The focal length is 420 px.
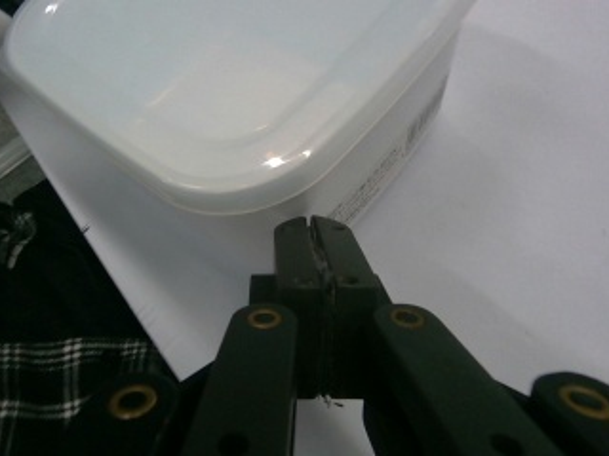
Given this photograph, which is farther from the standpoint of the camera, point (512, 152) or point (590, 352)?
point (512, 152)

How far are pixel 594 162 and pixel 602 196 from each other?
0.045 ft

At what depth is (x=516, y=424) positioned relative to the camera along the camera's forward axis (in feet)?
0.16

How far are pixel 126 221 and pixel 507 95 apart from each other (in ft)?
0.53

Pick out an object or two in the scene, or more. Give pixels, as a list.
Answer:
- label (389,175)

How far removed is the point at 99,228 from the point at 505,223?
15.4cm

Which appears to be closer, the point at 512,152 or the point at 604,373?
the point at 604,373

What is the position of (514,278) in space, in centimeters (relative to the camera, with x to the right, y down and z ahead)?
(6.6, 1.6, 13.6)

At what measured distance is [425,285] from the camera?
0.14 meters

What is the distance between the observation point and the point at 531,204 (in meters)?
0.15

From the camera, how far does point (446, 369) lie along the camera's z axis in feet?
0.19

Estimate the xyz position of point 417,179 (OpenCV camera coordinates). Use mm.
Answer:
(42, -18, 157)

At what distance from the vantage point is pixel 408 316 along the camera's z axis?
0.236 feet

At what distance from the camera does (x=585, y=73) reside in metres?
0.17

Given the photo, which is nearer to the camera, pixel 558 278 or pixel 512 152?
pixel 558 278

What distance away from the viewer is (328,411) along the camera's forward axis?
0.13 metres

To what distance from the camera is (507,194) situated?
149mm

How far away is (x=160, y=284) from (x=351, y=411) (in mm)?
81
